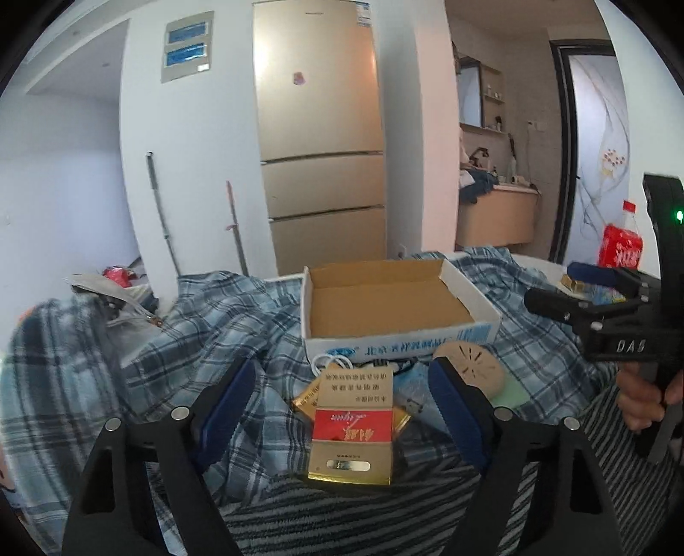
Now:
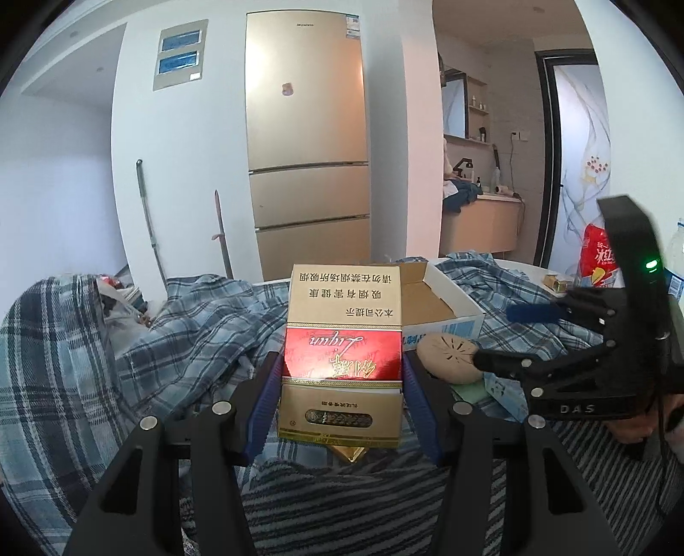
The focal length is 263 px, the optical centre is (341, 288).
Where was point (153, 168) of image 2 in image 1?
[164, 160]
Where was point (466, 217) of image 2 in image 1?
[482, 207]
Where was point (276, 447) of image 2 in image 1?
[285, 456]
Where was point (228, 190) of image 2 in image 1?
[240, 181]
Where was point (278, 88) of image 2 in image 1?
[288, 77]
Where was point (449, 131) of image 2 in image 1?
[465, 120]
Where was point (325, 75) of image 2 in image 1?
[337, 64]
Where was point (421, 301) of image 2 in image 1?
[437, 301]
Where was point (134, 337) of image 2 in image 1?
[144, 340]
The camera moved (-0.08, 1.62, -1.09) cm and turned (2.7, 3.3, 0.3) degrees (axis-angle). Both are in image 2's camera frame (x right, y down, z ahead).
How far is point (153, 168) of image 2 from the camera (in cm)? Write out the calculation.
Match in image 1: (164, 160)
Lens distortion: too large to triangulate
Estimated depth ~ 114.6 cm
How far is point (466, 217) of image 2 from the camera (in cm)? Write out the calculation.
Match in image 1: (482, 207)
Lens distortion: too large to triangulate
Estimated depth ~ 141.8 cm
